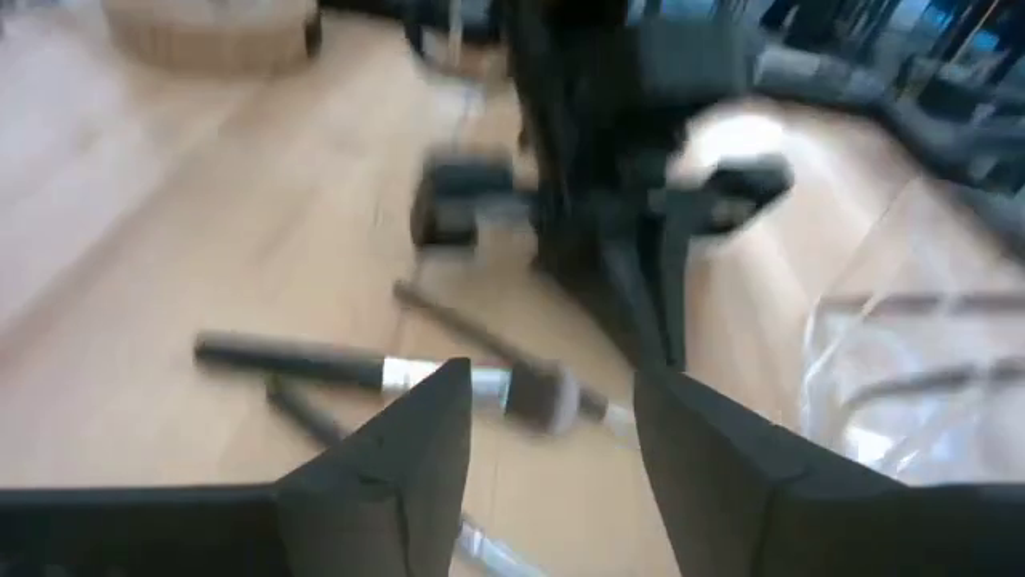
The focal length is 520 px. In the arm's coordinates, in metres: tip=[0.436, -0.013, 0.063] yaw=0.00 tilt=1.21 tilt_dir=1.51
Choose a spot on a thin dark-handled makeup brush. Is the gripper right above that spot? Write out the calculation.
Thin dark-handled makeup brush: at (550, 398)
Where the gripper would land: (500, 534)
Gap right in the picture: about 0.016 m
Gap up in the picture: about 0.046 m
Picture right, in the arm's axes = (cos(yaw), sin(yaw)) = (cos(0.00), sin(0.00)) = (1.000, 0.000)
Picture up, in the arm's axes = (-sin(yaw), cos(yaw)) = (0.000, 1.000)
Move = gap right * picture right + gap up * picture up = 0.016 * (1.000, 0.000) + 0.046 * (0.000, 1.000) = (0.016, 0.046) m
Target = tip + move = (0.436, -0.013) + (0.016, 0.046) = (0.452, 0.033) m
Length of the move = sqrt(0.016^2 + 0.046^2) = 0.049 m
Lined up (within 0.02 m)? 0.049 >= 0.02, so no
